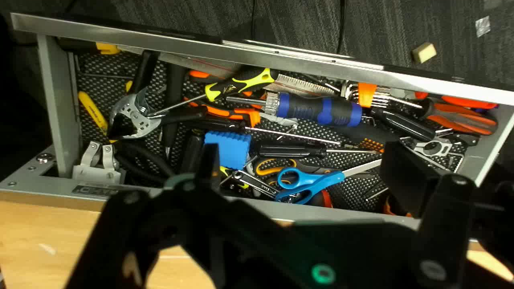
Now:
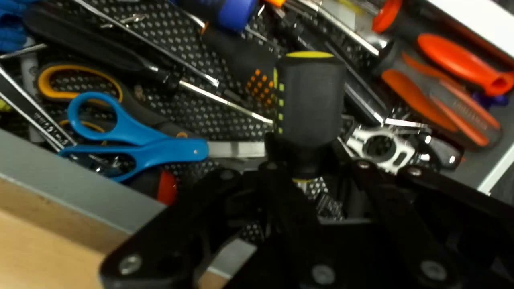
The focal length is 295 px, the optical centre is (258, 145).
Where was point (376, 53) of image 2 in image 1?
[421, 107]
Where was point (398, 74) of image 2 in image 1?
[435, 116]
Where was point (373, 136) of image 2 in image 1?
[427, 143]
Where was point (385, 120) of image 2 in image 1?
[435, 138]
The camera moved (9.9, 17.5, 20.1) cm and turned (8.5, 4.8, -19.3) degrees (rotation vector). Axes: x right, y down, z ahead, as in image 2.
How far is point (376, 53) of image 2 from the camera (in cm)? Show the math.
In image 1: (421, 107)
Lens distortion: small
Without the rotation = (421, 107) rotated by (-8.5, -4.8, 19.3) degrees = (387, 201)
Shift in y = 201 − 53 = 148 px
Pixels from centre = 201 − 145 = 56 px
Depth = (focal length × move down − pixels from centre × move ahead) / shift = (295 × 17.5 − 56 × 20.1) / 148 = (5162.5 − 1125.6) / 148 = 4036.9 / 148 = 27.3 cm
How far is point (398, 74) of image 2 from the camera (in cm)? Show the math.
In image 1: (435, 116)
Lens distortion: small
Without the rotation = (435, 116) rotated by (-8.5, -4.8, 19.3) degrees = (397, 213)
Shift in y = 213 − 74 = 139 px
Pixels from centre = 213 − 145 = 68 px
Depth = (focal length × move down − pixels from centre × move ahead) / shift = (295 × 17.5 − 68 × 20.1) / 139 = (5162.5 − 1366.8) / 139 = 3795.7 / 139 = 27.3 cm
